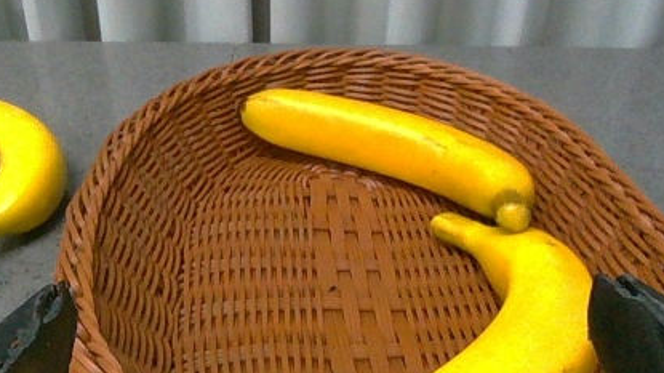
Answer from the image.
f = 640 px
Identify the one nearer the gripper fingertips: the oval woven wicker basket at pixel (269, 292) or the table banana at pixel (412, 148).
oval woven wicker basket

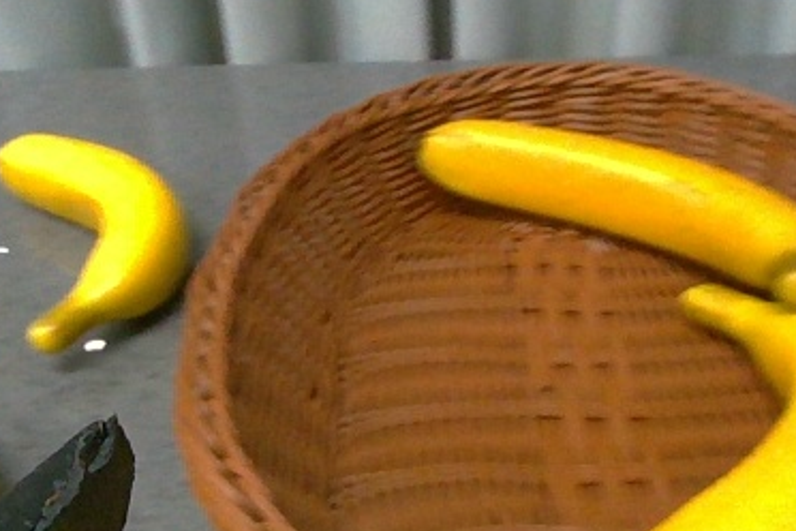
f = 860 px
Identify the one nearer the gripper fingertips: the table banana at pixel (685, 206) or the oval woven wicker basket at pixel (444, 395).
oval woven wicker basket

